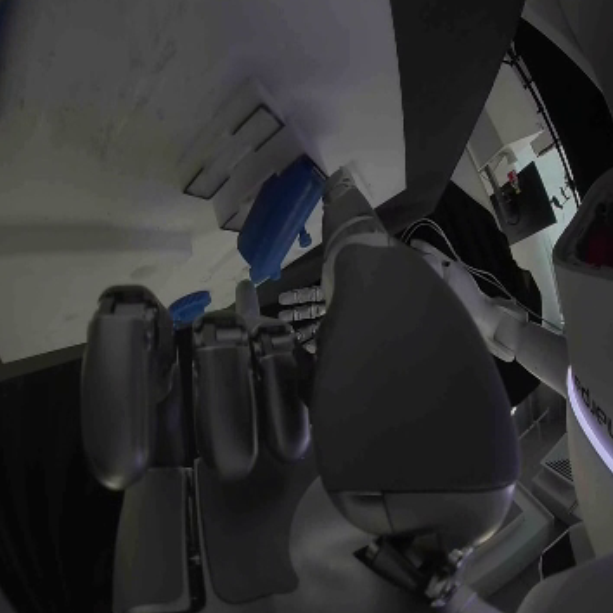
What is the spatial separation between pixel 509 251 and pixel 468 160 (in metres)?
0.542

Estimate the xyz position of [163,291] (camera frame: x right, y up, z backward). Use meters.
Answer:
(-0.152, 0.011, -0.223)

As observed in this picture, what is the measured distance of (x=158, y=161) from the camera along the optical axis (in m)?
0.089

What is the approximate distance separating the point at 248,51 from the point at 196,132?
38 millimetres

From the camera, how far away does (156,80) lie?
2.23 inches

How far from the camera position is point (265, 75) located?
0.077 m

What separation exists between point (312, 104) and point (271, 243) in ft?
0.212

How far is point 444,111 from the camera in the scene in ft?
0.515

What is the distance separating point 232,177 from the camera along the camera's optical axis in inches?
4.36

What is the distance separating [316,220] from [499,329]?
501mm

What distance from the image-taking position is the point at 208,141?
0.089 metres

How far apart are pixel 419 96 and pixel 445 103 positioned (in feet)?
0.139

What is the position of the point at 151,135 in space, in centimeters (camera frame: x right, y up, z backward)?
(-6.5, 5.6, -7.5)

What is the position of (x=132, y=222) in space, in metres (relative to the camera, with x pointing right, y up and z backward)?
(-0.104, 0.039, -0.114)

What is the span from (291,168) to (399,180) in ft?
0.676

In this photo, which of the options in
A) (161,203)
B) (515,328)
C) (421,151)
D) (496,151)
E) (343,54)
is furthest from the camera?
(496,151)

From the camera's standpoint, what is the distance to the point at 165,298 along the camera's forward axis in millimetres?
244

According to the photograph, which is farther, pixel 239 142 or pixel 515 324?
pixel 515 324

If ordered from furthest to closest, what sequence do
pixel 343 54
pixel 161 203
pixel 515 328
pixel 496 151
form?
pixel 496 151, pixel 515 328, pixel 161 203, pixel 343 54

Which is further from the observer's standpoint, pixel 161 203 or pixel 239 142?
pixel 161 203

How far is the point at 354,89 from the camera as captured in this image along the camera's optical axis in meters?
0.104

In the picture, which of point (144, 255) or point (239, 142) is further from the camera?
point (144, 255)

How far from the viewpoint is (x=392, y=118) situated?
0.142 metres
